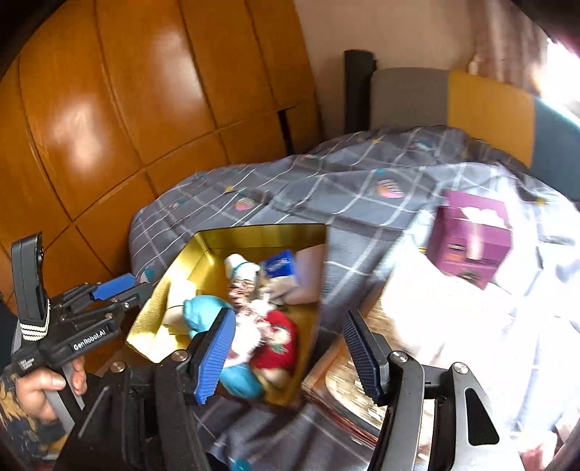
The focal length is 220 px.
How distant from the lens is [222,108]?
86.3 cm

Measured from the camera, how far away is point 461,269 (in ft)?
0.674

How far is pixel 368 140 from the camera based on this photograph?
0.646 meters

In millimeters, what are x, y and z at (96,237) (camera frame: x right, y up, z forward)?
(-794, 65, 668)

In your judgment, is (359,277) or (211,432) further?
(359,277)

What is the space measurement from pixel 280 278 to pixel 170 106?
905mm

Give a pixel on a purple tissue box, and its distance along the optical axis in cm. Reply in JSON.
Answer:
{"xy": [471, 236], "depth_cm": 17.2}

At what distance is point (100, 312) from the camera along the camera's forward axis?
0.133 m

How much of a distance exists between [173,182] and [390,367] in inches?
40.28

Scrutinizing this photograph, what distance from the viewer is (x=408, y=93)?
65.8 centimetres

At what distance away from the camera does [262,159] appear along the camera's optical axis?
1.148 m

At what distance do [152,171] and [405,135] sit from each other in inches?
39.04

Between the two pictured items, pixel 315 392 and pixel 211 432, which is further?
pixel 211 432

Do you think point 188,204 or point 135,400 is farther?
point 188,204

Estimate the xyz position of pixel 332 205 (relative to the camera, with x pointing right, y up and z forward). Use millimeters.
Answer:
(98, 104, 479)

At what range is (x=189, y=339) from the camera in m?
0.306

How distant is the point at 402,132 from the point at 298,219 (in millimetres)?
553

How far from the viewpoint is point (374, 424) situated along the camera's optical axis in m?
0.105
